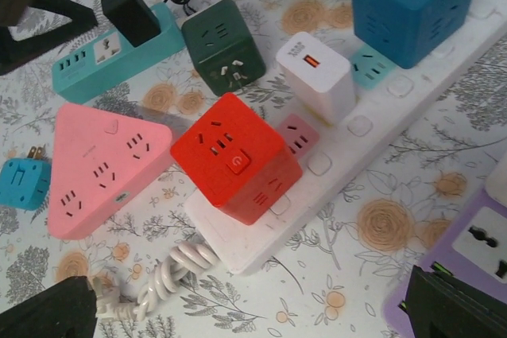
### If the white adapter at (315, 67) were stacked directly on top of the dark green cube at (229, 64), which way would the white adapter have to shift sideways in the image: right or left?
Left

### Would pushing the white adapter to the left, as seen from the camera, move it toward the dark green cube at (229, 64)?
Yes

